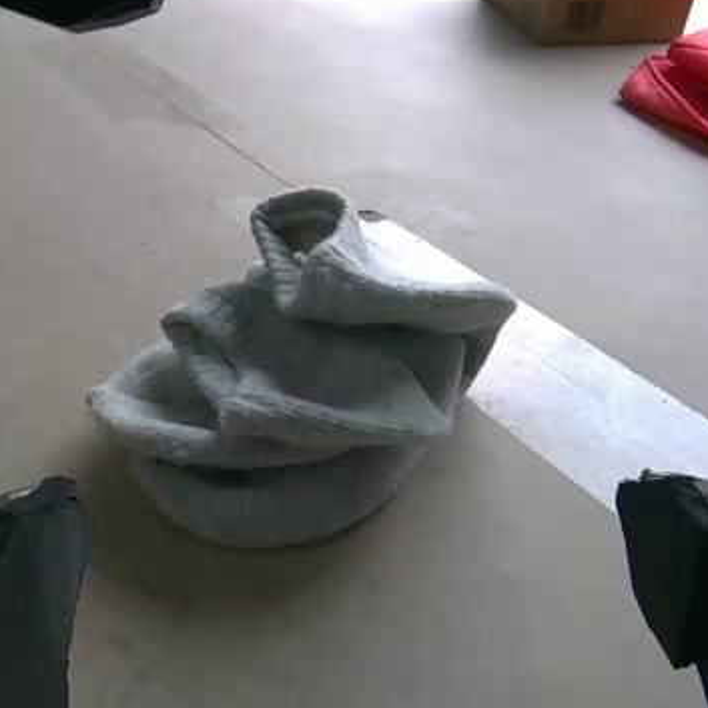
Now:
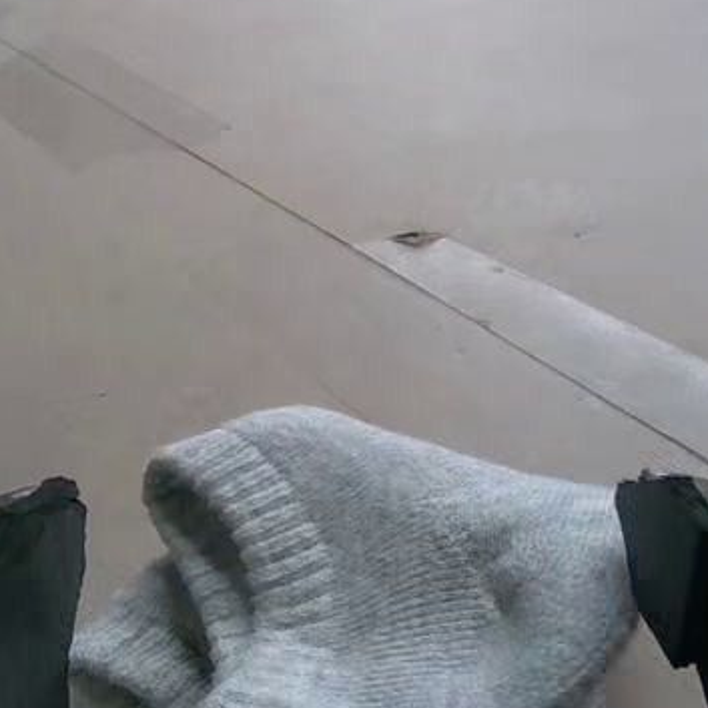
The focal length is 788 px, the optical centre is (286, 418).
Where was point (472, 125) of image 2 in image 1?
[412, 169]
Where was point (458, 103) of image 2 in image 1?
[405, 156]
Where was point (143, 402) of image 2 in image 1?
[175, 252]
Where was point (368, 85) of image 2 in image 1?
[345, 131]
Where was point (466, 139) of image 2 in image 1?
[407, 175]
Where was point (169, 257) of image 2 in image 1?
[196, 185]
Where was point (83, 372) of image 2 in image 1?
[130, 228]
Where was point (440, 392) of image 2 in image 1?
hidden
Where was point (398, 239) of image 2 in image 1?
[357, 213]
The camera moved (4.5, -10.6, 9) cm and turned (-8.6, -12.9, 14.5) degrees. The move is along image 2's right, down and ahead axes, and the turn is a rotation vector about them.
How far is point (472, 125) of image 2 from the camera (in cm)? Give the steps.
Match in image 1: (412, 169)
Lens distortion: small
Without the rotation = (412, 169) rotated by (8.6, 12.9, -14.5) degrees = (524, -38)
Parallax in y = -38 - 125 = -163 px
Pixels from centre = -38 - 418 = -456 px
Depth = (focal length * move down - pixels from centre * move ahead) / parallax = (788 * (-10.6) - (-456) * 9) / (-163) = (-8352.8 - (-4104)) / (-163) = -4248.8 / (-163) = 26.1 cm
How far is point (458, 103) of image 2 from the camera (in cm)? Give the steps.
Match in image 1: (405, 156)
Lens distortion: small
Without the rotation = (405, 156) rotated by (8.6, 12.9, -14.5) degrees = (513, -50)
Parallax in y = -50 - 103 = -153 px
Pixels from centre = -50 - 418 = -468 px
Depth = (focal length * move down - pixels from centre * move ahead) / parallax = (788 * (-10.6) - (-468) * 9) / (-153) = (-8352.8 - (-4212)) / (-153) = -4140.8 / (-153) = 27.1 cm
